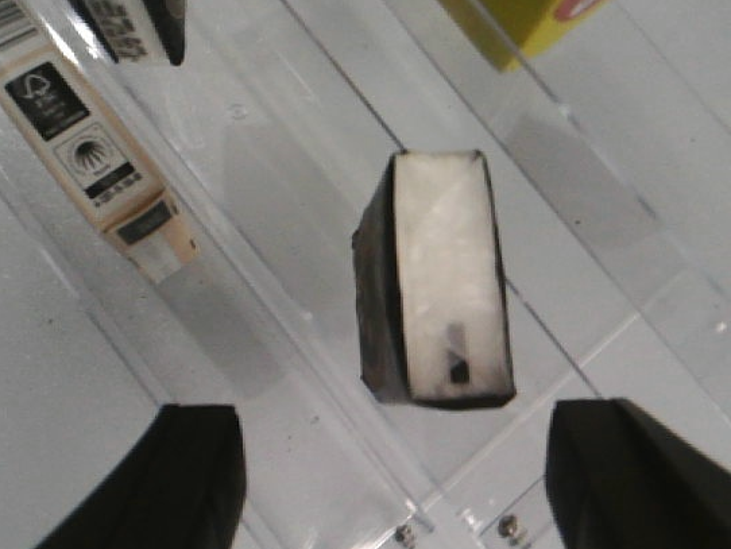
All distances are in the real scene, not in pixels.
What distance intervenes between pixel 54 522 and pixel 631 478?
0.24 meters

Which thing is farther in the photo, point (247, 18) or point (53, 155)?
point (247, 18)

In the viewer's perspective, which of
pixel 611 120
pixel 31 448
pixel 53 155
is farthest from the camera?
pixel 611 120

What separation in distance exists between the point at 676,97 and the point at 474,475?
0.21 m

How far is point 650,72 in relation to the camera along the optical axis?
33.3 centimetres

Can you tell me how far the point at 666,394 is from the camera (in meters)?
0.30

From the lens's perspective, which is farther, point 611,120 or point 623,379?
point 611,120

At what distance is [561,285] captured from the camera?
30.4 centimetres

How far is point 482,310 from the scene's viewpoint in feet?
0.45

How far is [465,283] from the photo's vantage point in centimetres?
13.8

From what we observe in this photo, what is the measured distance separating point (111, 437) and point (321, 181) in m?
0.14

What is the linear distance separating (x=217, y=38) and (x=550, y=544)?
0.26m

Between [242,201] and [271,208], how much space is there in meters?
0.01

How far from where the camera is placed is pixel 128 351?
27.2cm

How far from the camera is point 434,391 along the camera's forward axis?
135 mm

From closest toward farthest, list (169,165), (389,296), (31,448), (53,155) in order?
1. (389,296)
2. (53,155)
3. (31,448)
4. (169,165)

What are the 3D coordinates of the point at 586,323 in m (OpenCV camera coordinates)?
(0.101, 0.022, 0.302)

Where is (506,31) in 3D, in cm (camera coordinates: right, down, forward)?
(3.0, -5.2, 14.2)

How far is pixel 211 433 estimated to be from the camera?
0.10m

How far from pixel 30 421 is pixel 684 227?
299mm

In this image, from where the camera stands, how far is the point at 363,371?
19.4cm

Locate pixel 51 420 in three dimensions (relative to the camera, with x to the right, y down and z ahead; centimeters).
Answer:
(-12.2, 5.7, 26.3)

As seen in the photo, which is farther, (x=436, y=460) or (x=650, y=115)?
(x=650, y=115)
